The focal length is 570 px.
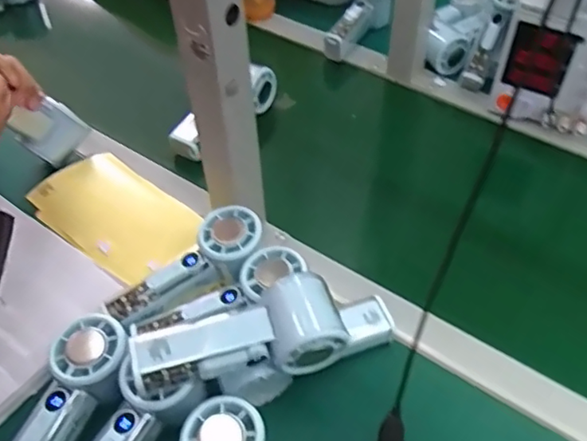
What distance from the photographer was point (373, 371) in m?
0.46

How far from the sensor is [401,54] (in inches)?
29.04

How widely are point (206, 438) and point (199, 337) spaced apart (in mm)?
68

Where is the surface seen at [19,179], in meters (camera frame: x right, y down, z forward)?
(-0.309, -0.046, 0.667)

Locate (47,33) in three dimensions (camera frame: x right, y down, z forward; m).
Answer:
(-0.436, -0.333, 1.044)

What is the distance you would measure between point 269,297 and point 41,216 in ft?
1.04

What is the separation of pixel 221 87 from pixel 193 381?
22.1 cm

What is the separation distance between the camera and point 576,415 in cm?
52.8

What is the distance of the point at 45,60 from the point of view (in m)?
1.09

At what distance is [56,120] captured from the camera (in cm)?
62.1

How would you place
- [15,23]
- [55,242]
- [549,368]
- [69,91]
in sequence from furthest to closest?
[69,91] → [15,23] → [549,368] → [55,242]

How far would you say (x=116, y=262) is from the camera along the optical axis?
678 millimetres

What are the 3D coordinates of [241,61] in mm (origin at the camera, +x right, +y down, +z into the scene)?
(-40, -124, 445)

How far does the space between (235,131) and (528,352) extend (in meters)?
0.59

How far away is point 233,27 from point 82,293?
302 millimetres

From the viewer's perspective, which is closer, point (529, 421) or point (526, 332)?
point (529, 421)

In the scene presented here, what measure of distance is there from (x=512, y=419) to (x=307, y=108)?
0.58 meters

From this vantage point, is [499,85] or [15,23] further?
[15,23]

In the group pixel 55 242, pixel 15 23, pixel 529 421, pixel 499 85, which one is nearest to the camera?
pixel 529 421

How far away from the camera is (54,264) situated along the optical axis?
54.4 cm

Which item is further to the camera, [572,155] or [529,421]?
[572,155]

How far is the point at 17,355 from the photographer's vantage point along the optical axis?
52.4cm

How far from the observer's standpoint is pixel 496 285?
2.759 ft
